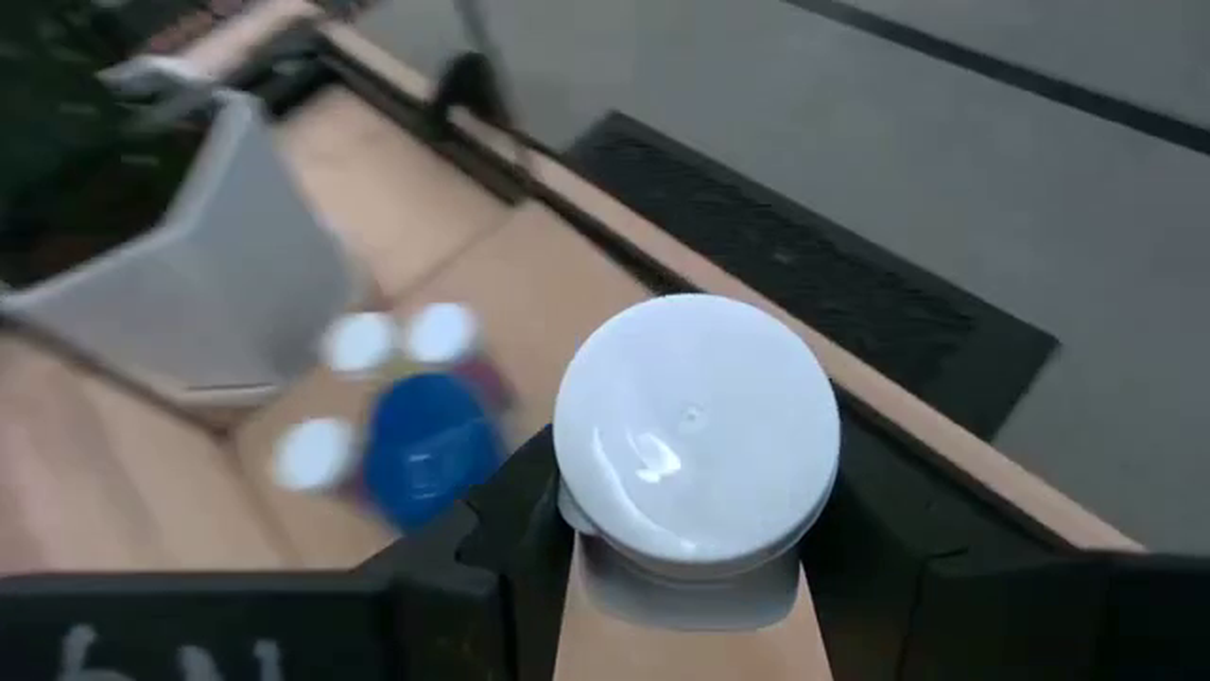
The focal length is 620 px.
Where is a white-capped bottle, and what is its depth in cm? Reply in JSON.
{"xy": [694, 454], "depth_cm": 8.1}
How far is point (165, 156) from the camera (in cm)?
26.0
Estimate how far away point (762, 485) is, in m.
0.08
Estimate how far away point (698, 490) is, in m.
0.08
